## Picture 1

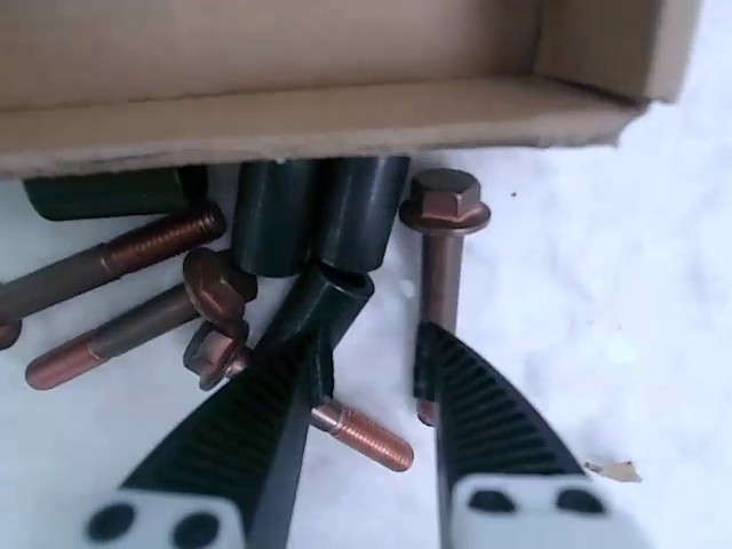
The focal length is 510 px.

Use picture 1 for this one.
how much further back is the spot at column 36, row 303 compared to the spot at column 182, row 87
2 centimeters
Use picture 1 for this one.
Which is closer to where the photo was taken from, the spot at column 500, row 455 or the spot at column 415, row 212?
The spot at column 500, row 455
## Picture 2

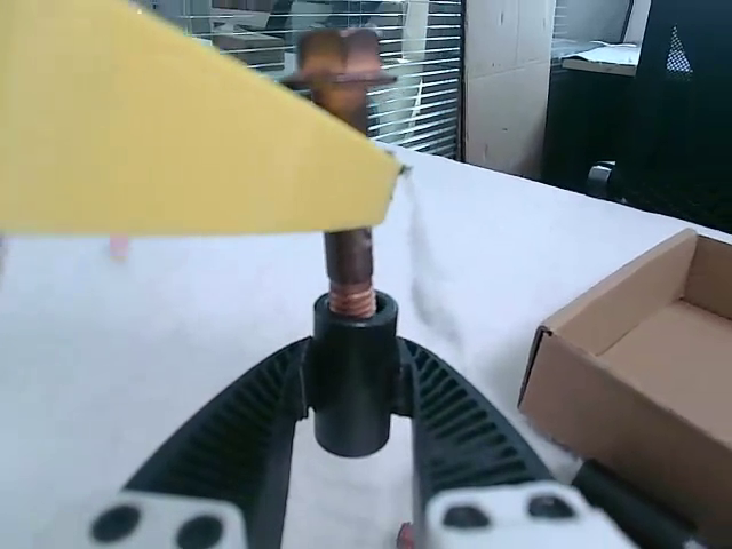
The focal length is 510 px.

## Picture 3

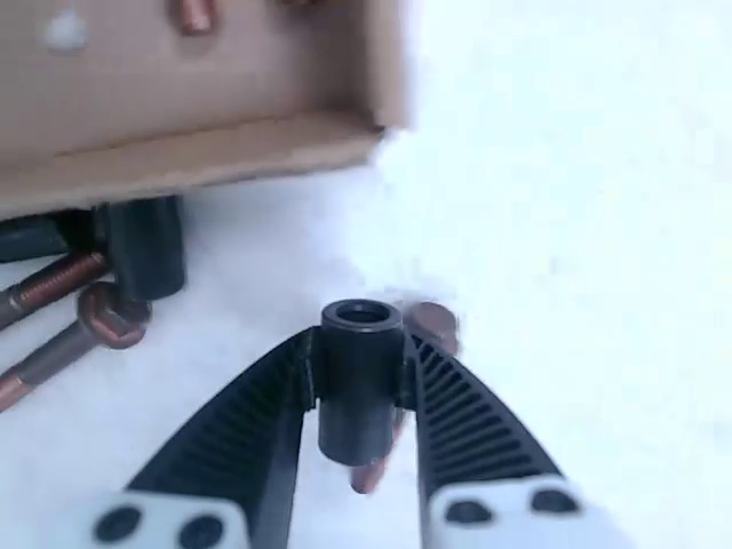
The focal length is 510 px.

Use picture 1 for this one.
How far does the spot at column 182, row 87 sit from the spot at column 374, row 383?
10 centimeters
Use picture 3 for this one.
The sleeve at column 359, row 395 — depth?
12 centimeters
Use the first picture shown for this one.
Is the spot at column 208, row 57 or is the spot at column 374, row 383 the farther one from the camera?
The spot at column 374, row 383
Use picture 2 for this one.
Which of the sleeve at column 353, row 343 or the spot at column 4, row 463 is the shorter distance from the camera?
The sleeve at column 353, row 343
